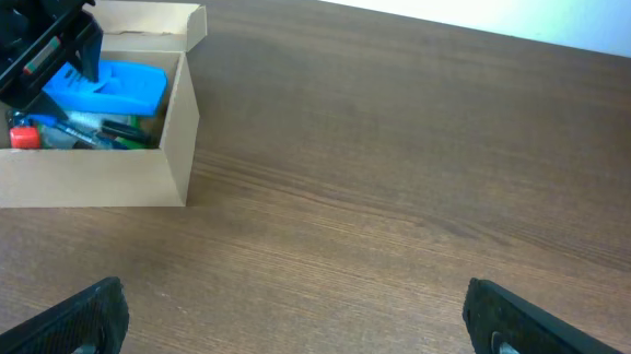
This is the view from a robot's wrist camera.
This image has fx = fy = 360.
**Would a move to the left bring the gripper in line with the box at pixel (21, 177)? Yes or no?**
yes

**Would a move to the left bring the gripper in line with the blue case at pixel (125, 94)? Yes or no?**
yes

**How far does the hand have to reach forward to get level with the blue case (centimetres)? Leave out the unit.**
26.7

**Along the direction of approach, how far does the box lie ahead of the tips (centimetres)? Leave out the unit.**
21.6

